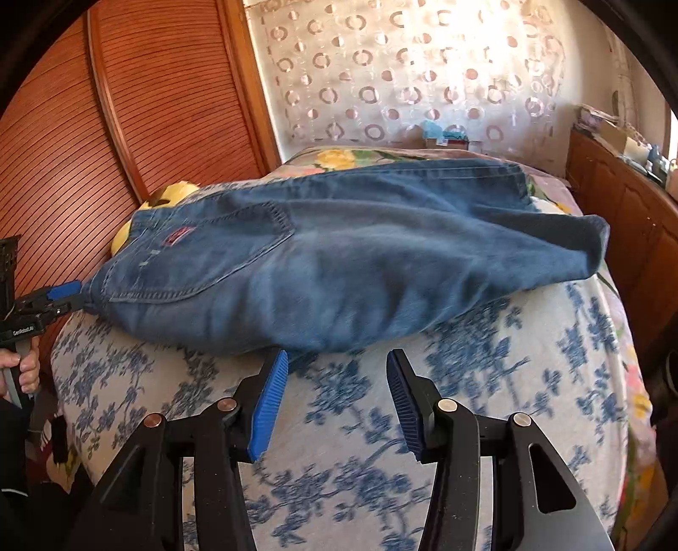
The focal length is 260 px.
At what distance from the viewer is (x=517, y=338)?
148 mm

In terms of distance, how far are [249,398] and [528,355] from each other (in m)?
0.165

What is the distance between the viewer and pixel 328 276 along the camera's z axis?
153 millimetres

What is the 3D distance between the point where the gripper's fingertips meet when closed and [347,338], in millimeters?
21

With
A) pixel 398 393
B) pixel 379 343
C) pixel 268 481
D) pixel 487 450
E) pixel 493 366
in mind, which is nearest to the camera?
pixel 487 450

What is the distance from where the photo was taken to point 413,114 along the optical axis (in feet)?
5.184

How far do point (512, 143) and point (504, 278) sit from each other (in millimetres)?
2007

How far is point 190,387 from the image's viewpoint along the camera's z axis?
17.0 centimetres

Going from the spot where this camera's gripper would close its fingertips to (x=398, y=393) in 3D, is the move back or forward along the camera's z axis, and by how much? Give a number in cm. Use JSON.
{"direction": "back", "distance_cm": 3.5}

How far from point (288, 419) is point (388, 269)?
106mm

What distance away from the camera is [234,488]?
46mm

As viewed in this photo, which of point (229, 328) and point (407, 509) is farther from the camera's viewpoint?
point (229, 328)

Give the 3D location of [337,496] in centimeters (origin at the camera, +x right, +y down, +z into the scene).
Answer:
(0.1, 10.5, 10.8)

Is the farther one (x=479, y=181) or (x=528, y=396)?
(x=479, y=181)

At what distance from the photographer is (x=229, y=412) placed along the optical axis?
72 mm

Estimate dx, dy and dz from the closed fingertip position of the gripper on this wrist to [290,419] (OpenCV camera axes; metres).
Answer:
(-0.029, 0.039, 0.016)

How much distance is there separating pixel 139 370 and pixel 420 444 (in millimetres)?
237

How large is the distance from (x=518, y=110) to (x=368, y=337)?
2.077 meters

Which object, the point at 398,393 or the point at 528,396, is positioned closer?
the point at 398,393

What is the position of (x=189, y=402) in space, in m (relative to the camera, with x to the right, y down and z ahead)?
(-0.107, 0.080, 0.161)

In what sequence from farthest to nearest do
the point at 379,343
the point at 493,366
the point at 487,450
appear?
the point at 379,343 → the point at 493,366 → the point at 487,450

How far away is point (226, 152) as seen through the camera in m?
1.077

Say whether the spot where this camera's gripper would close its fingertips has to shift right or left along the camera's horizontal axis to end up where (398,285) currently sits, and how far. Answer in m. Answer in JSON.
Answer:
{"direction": "right", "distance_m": 0.033}

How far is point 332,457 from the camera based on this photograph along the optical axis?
125 mm

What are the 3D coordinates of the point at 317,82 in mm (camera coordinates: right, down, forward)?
(-145, -1673, 1617)

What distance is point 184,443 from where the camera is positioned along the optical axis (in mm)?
62
